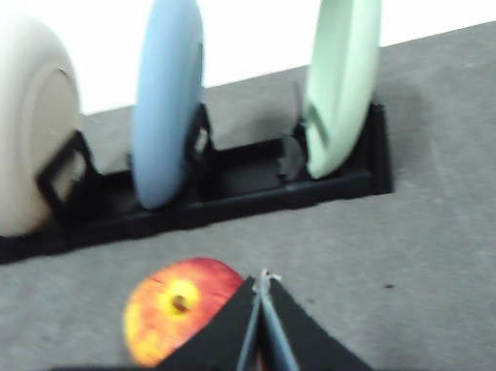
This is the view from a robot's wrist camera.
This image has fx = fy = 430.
Determine the lateral and vertical displacement of the end effector required to align it with the blue plate near column 168, row 101 in the tool frame. Tell me briefly.

0.069 m to the left and 0.026 m up, roughly.

How far past the fingertips, in the pointing direction, is the blue plate near column 168, row 101? Tell me briefly.

0.202 m or so.

Compute the distance between the fingertips and the apple near column 175, row 301. Answer in a sentence.

The apple near column 175, row 301 is 0.113 m away.

